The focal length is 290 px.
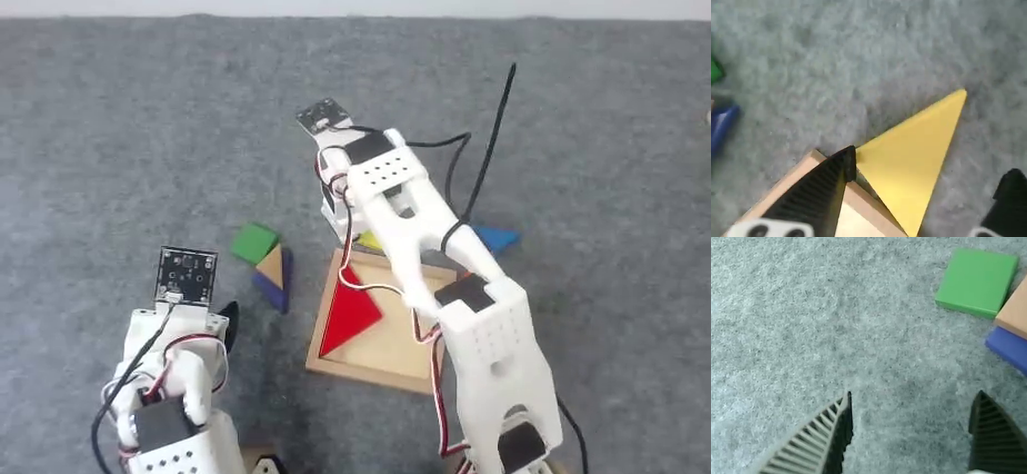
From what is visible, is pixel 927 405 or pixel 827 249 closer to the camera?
pixel 927 405

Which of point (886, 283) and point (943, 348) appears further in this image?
point (886, 283)

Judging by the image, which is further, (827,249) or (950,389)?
(827,249)

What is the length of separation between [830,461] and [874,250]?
6.02 inches

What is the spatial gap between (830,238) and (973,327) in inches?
5.00

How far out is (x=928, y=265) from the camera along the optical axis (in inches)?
7.20

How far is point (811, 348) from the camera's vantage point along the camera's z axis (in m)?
0.190

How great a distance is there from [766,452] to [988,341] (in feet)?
0.468

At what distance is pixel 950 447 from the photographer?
14.3 cm

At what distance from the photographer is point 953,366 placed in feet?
0.510

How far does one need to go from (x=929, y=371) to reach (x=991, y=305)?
0.048 m

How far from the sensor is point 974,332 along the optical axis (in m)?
0.158

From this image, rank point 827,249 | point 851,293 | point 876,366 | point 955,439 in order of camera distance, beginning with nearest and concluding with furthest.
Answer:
point 955,439 < point 876,366 < point 851,293 < point 827,249

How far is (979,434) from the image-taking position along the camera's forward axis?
9.7 cm

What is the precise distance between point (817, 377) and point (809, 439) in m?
0.087

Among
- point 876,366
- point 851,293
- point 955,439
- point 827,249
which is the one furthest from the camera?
point 827,249

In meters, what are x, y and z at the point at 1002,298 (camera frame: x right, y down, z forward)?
(0.071, -0.030, 0.153)

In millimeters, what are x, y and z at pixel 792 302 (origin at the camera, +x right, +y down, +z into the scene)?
(-54, -38, 208)

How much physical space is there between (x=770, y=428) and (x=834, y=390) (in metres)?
0.047

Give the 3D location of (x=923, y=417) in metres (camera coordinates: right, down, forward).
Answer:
(0.029, 0.033, 0.152)

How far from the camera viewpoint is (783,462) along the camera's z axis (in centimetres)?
9.1

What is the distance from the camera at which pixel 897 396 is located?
16.0 cm

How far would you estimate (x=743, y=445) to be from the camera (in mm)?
184
